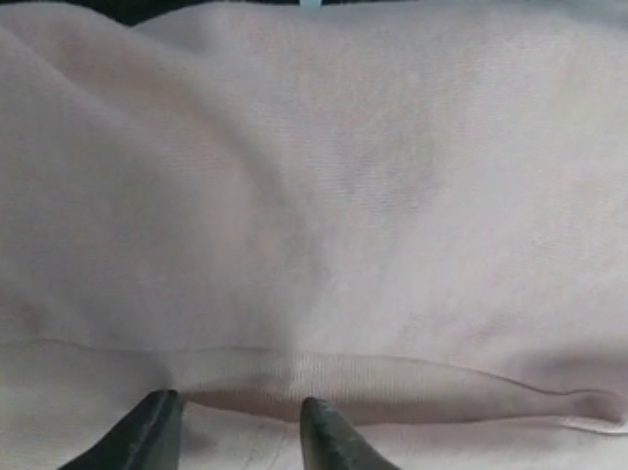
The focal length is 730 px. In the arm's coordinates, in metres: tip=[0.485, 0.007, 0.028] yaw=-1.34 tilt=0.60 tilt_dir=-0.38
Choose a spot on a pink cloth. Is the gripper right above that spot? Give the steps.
Pink cloth: at (533, 232)
Spot straight below the gripper: (224, 396)
Gap right in the picture ≈ 0.078 m
Gap up in the picture ≈ 0.030 m
Picture right, in the arm's axes = (cos(yaw), sin(yaw)) = (cos(-1.34), sin(-1.34)) = (0.229, -0.973)
Picture up, in the arm's axes = (-sin(yaw), cos(yaw)) = (0.973, 0.229)
Move = gap right * picture right + gap up * picture up = 0.078 * (0.229, -0.973) + 0.030 * (0.973, 0.229) = (0.047, -0.069) m
Target = tip + move = (0.485, 0.007) + (0.047, -0.069) = (0.532, -0.062) m
Distance to move = sqrt(0.047^2 + (-0.069)^2) = 0.083 m
Lined up (within 0.02 m)? 0.083 >= 0.02, so no
